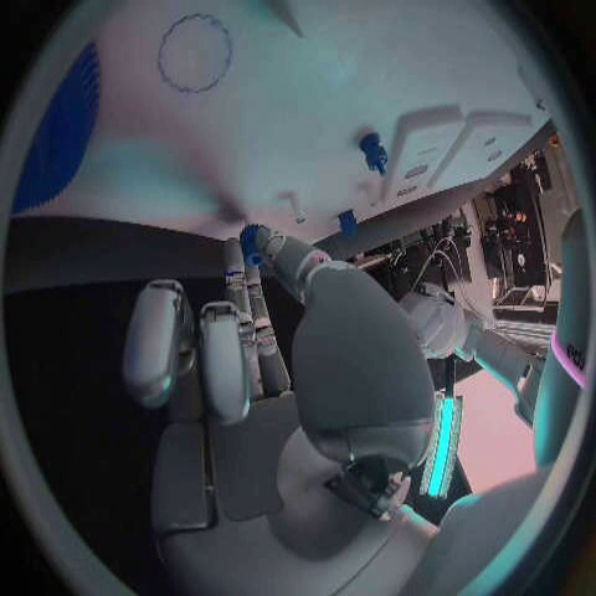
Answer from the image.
[request] For this image, determine the depth of the spot at (424,183). (in cm)
[reply] 14.6 cm
[request] For this image, determine the depth of the spot at (253,186). (in cm)
[reply] 10.5 cm
[request] For this image, determine the depth of the spot at (279,162). (in cm)
[reply] 9.1 cm
